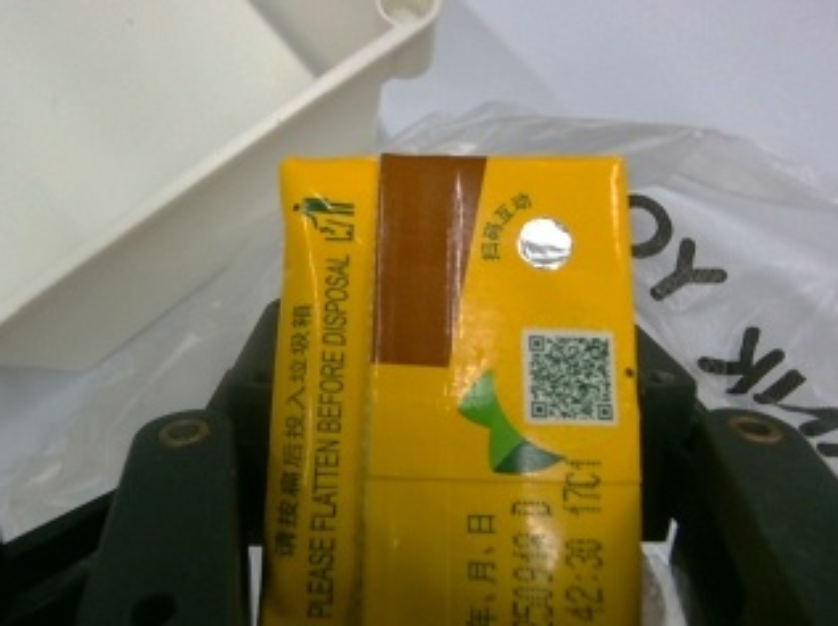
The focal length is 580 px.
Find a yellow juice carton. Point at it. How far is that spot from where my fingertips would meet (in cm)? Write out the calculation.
Where the fingertips would meet: pixel (448, 349), depth: about 11.2 cm
Yellow juice carton: pixel (453, 521), depth: about 6.9 cm
Ahead = object depth - fingertip depth = 6.9 - 11.2 = -4.3 cm
Right of the fingertips: about -0.3 cm
Down from the fingertips: about 1.8 cm
Total distance = sqrt(ahead^2 + right^2 + down^2) = sqrt((-4.3)^2 + (-0.3)^2 + 1.8^2) = 4.7 cm
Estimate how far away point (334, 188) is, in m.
0.08
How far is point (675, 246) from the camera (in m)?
0.22
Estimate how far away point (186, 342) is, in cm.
22.4
